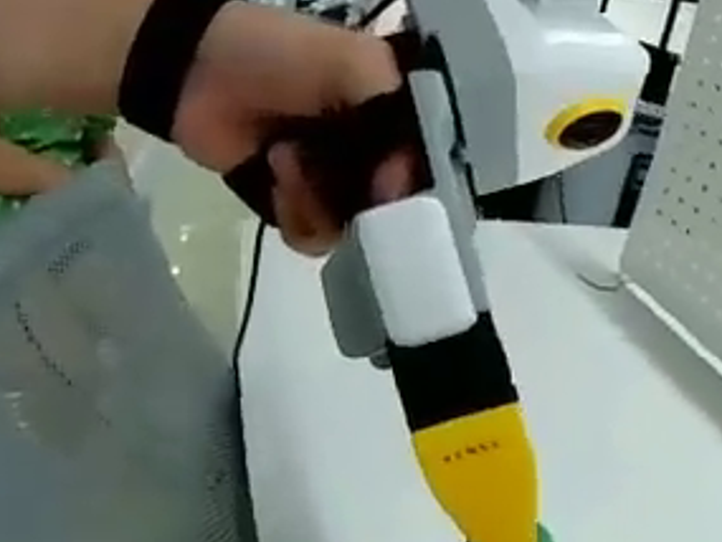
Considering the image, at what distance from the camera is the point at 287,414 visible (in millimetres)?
349

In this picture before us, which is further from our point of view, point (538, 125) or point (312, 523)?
point (312, 523)

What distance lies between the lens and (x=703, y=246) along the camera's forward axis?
44.7 centimetres

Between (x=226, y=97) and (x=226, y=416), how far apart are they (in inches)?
9.07

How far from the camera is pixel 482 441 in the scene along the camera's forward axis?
0.115m

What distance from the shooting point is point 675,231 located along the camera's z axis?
0.486 metres

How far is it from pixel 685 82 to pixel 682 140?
67 millimetres

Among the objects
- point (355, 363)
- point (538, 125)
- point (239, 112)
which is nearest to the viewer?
point (538, 125)

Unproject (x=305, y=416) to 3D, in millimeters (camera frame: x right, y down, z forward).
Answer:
(-40, 94, 347)

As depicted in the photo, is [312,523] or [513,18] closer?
[513,18]

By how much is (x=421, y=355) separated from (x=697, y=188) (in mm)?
473

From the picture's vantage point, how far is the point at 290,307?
1.540ft

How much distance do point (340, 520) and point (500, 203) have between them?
2.592 metres

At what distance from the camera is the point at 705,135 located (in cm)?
44.1

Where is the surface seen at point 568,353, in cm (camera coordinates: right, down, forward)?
(17.9, 7.1, 43.5)

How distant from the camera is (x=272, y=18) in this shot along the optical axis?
164 mm

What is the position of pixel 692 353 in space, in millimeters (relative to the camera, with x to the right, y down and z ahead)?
(323, 78, 448)

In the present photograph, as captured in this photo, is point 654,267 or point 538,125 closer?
point 538,125

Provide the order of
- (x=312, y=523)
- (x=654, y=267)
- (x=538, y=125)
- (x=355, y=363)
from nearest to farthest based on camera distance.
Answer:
(x=538, y=125) → (x=312, y=523) → (x=355, y=363) → (x=654, y=267)

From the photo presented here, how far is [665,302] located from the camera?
500mm

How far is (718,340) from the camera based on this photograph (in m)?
0.424

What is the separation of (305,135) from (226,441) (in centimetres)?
22.4

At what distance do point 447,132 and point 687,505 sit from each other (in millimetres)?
303
